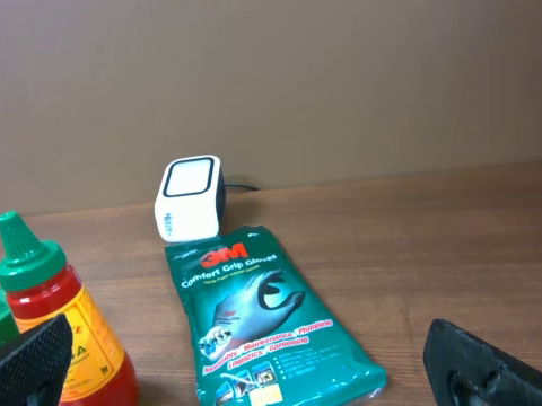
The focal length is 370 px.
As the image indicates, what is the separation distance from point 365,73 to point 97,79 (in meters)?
0.418

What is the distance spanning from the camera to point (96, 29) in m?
0.538

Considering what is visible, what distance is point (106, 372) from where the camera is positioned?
9.97 inches

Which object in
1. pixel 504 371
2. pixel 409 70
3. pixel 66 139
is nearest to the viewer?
pixel 504 371

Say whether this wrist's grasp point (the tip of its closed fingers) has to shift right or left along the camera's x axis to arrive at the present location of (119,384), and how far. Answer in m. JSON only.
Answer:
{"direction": "left", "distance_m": 0.105}

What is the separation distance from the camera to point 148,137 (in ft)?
2.013

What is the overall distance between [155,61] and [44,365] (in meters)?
0.554

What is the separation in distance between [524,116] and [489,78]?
0.082 m

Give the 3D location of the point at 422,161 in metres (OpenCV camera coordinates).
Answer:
(0.241, -0.066, 0.597)

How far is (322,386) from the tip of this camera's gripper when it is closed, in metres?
0.201

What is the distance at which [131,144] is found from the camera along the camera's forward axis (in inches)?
24.52

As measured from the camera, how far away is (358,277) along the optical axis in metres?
0.397

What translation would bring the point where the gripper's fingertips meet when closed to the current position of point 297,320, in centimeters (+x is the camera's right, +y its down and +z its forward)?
(2.9, 6.9, 22.9)

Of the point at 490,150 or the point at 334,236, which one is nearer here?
the point at 334,236

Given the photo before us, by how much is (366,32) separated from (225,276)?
38.5 cm

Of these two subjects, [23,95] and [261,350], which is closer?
[261,350]

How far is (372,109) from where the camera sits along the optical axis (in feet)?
1.851

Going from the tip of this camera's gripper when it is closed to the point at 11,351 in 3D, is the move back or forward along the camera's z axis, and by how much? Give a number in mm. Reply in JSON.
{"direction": "back", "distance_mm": 26}

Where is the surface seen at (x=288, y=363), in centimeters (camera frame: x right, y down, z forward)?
(1.3, 12.3, 28.1)

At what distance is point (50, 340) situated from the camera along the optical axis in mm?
82

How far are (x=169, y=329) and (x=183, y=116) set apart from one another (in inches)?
13.95

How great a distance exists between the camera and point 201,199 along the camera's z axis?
1.638ft

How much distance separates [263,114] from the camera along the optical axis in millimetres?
581

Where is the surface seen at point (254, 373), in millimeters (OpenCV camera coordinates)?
(-13, 129, 275)

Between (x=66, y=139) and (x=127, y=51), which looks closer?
(x=127, y=51)

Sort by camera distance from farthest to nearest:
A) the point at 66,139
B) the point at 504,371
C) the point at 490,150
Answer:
the point at 66,139, the point at 490,150, the point at 504,371

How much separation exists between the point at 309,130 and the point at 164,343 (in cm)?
38.3
